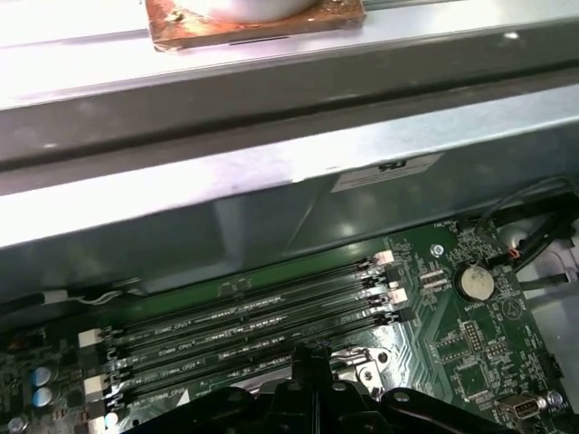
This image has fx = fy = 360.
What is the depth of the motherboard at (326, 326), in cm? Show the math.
Actual size ≈ 27.1 cm
Endpoints: (41, 326), (536, 326)
Apparent size = 536 - 41 = 495 px
Depth = focal length · actual size / apparent size = 360 · 27.1 / 495 = 19.7 cm
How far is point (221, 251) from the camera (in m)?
0.144
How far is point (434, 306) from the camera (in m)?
0.204
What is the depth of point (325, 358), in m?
0.136
